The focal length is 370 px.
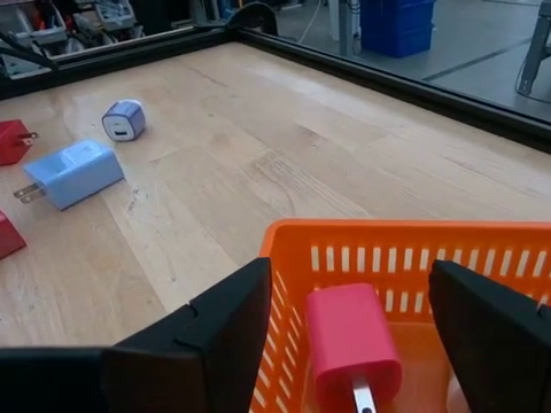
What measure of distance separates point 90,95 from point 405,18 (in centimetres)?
302.9

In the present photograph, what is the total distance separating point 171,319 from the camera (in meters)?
0.070

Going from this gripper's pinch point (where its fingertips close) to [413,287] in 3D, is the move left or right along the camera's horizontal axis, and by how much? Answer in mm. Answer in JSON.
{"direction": "right", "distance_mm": 42}

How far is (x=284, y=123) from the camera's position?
0.377m

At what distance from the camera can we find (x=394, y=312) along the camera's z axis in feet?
0.579

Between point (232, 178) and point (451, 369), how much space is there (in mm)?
211

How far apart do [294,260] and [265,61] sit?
44.5cm

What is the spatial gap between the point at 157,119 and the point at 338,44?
323.4cm

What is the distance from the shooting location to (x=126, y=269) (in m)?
0.241

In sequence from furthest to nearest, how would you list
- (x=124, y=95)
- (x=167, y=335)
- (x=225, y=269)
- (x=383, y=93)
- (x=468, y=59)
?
(x=468, y=59) → (x=124, y=95) → (x=383, y=93) → (x=225, y=269) → (x=167, y=335)

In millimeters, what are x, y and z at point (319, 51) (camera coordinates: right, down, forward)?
(60, -207, 492)

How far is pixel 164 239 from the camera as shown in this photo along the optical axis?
25.9 centimetres

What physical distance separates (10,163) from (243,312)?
1.265ft

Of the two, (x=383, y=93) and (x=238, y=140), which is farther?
(x=383, y=93)

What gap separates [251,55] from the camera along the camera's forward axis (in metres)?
0.577

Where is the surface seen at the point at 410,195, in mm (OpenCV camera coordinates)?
(98, -8, 261)

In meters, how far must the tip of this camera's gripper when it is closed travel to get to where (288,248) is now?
0.059

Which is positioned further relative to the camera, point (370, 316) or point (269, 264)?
point (370, 316)

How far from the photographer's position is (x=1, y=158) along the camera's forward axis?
1.206 ft

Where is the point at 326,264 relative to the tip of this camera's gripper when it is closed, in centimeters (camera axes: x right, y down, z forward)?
(0.2, 0.7, 6.0)

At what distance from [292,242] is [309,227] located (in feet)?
0.034

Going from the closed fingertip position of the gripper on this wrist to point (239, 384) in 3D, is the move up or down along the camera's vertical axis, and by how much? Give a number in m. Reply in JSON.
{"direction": "down", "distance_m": 0.018}

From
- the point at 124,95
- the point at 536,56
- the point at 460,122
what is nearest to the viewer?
the point at 460,122

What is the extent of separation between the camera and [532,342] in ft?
0.190

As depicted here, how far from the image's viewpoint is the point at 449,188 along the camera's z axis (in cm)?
26.1

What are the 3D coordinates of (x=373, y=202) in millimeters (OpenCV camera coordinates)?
(70, -3, 259)

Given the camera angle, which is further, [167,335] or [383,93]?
[383,93]
